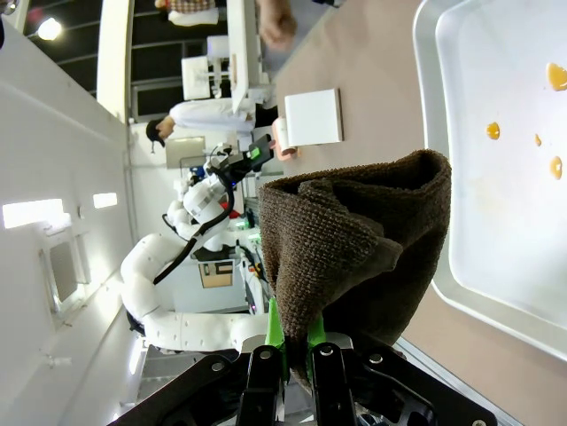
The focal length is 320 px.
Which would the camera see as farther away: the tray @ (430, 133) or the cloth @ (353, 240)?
tray
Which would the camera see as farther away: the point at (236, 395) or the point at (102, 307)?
point at (102, 307)
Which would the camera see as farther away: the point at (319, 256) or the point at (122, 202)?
point at (122, 202)
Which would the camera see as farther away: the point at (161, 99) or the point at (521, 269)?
point at (161, 99)
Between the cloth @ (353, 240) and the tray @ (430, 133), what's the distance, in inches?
11.7
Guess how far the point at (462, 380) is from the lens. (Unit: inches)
13.4
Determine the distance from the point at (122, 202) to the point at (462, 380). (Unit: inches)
223.8
